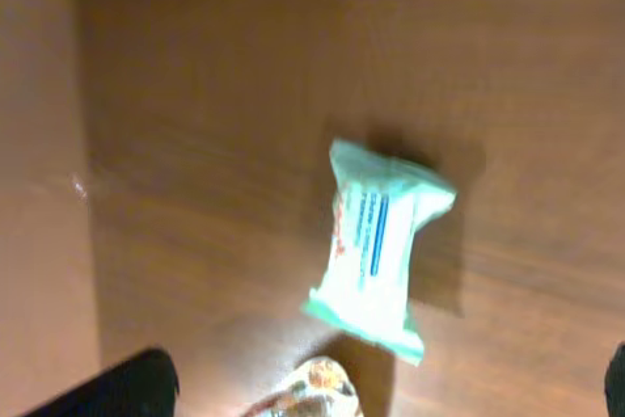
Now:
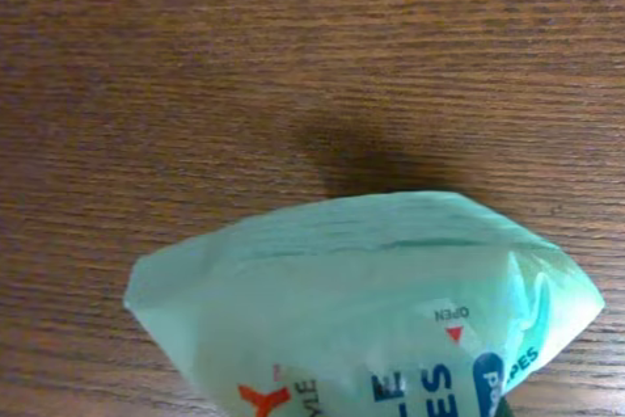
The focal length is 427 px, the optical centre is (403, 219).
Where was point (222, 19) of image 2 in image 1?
[380, 89]
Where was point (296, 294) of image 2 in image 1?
[380, 179]
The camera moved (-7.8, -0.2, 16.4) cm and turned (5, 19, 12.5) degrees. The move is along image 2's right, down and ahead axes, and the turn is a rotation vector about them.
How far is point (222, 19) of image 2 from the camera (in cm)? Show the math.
In image 1: (380, 89)
Lens distortion: small
With the camera's turn undone = (380, 89) rotated by (-5, -19, -12.5) degrees = (207, 144)
Parallax in y = 144 - 19 = 125 px
Pixels from centre = 144 - 219 = -75 px
Depth = (focal length * move down - pixels from centre * move ahead) / parallax = (427 * (-0.2) - (-75) * 16.4) / 125 = (-85.4 - (-1230)) / 125 = 1144.6 / 125 = 9.2 cm
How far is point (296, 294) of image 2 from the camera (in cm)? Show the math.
In image 1: (380, 179)
Lens distortion: small
With the camera's turn undone = (380, 179) rotated by (-5, -19, -12.5) degrees = (226, 237)
Parallax in x = 226 - 296 = -70 px
Pixels from centre = 226 - 403 = -177 px
Depth = (focal length * move right - pixels from centre * move ahead) / parallax = (427 * (-7.8) - (-177) * 16.4) / (-70) = (-3330.6 - (-2902.8)) / (-70) = -427.8 / (-70) = 6.1 cm
